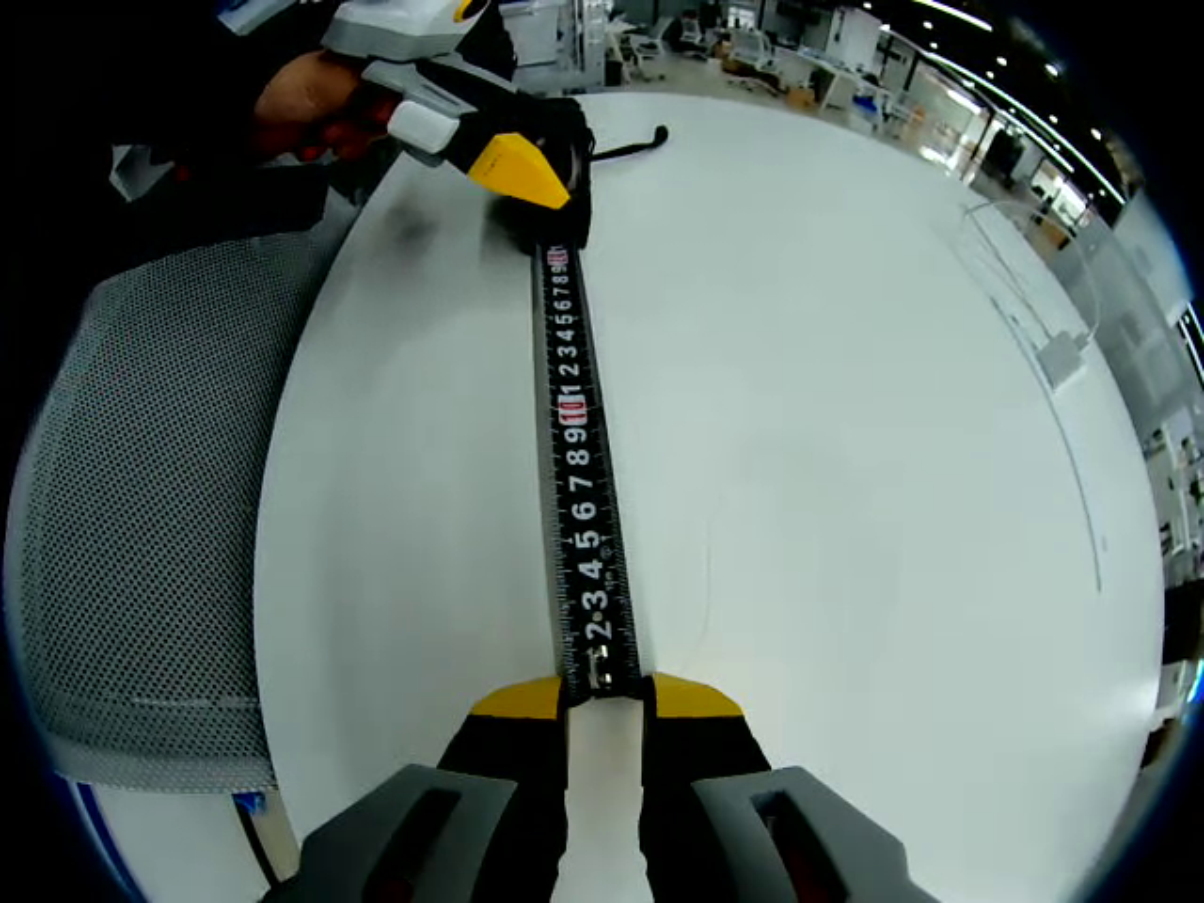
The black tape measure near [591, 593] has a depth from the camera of 12 cm.
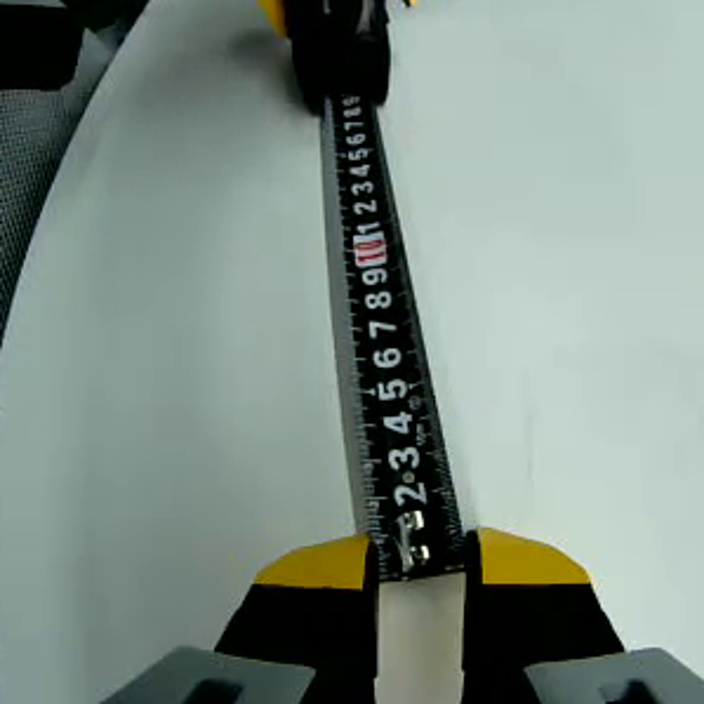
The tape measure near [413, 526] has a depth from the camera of 12 cm.
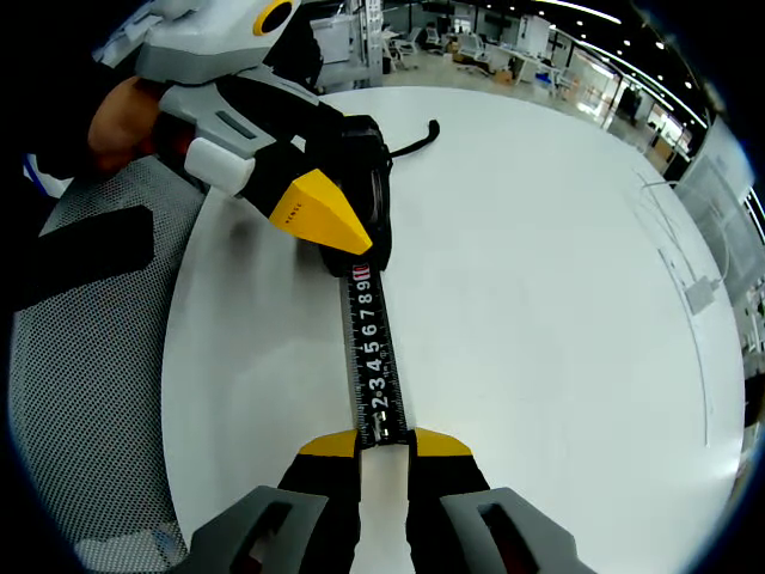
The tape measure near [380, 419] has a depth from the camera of 11 cm.
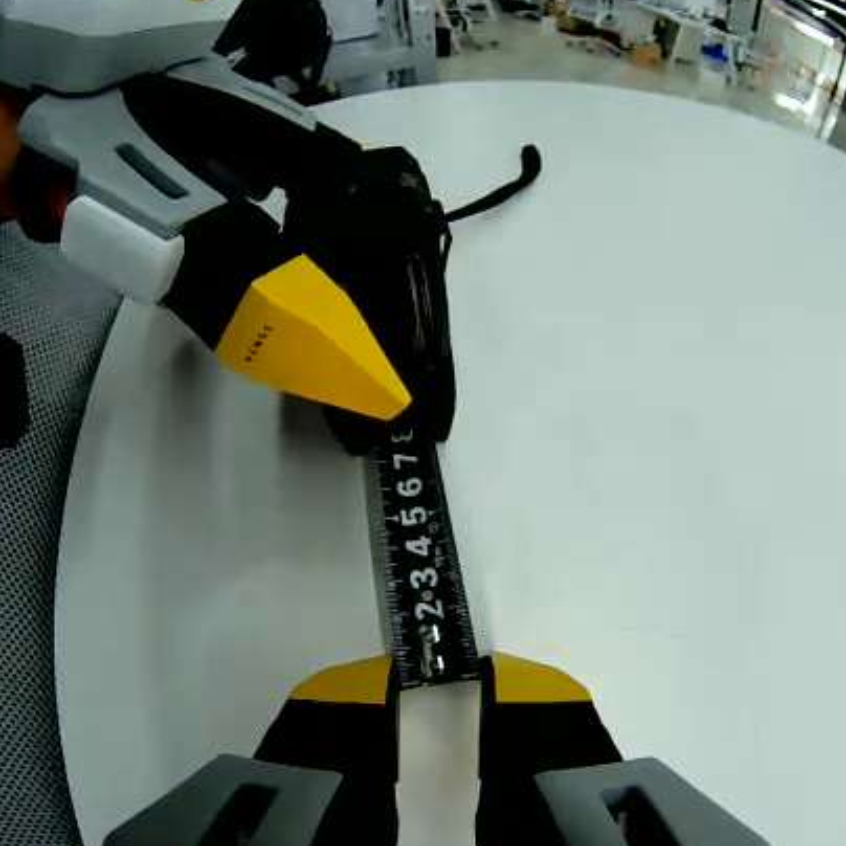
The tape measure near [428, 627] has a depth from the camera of 11 cm.
